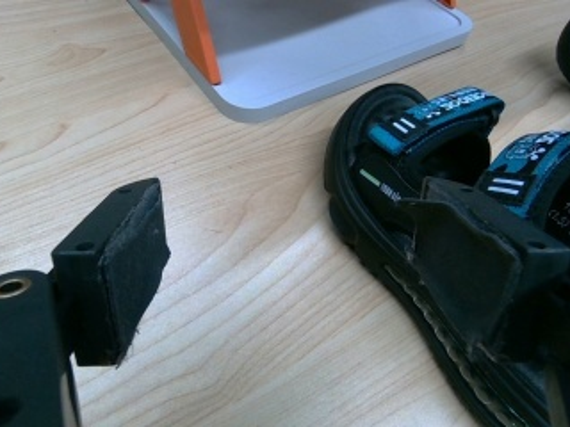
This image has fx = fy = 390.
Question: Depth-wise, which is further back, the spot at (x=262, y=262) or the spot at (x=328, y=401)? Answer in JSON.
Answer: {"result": "spot at (x=262, y=262)"}

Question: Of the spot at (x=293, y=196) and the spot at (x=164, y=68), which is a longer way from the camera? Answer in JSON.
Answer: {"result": "spot at (x=164, y=68)"}

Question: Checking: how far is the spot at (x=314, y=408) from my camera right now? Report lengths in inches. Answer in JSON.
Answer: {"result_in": 6.2}

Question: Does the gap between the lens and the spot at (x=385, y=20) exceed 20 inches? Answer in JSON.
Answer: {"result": false}

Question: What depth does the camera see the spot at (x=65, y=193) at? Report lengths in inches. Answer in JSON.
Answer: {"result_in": 7.7}

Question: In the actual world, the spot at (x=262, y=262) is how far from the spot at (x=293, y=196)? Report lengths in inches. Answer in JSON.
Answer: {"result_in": 1.8}

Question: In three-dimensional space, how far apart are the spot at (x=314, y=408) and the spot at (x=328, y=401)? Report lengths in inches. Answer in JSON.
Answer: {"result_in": 0.3}

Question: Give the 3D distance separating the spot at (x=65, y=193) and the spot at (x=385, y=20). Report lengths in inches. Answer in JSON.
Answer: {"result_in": 11.0}

